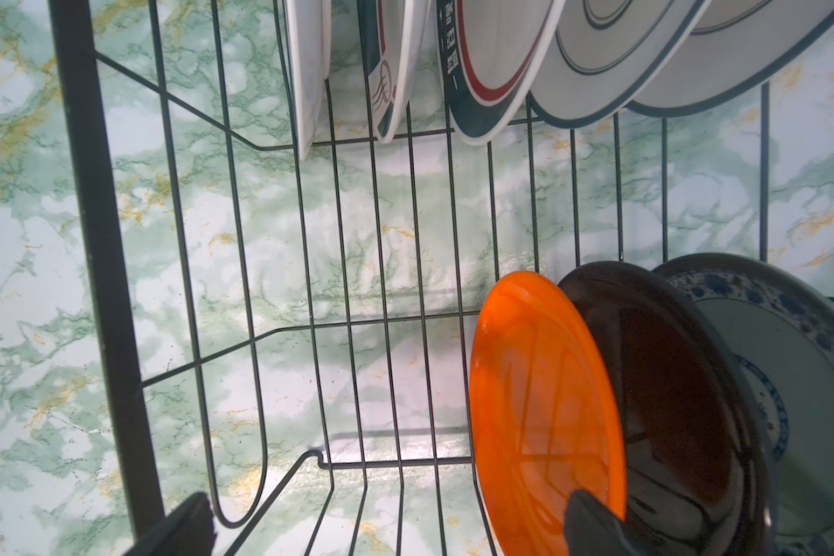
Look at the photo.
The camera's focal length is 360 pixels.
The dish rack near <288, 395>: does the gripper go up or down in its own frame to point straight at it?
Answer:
down
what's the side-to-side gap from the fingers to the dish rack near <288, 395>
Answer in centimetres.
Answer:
left by 7.3 centimetres
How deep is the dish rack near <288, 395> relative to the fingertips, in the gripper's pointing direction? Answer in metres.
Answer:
0.163 metres
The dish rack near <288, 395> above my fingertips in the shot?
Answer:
yes
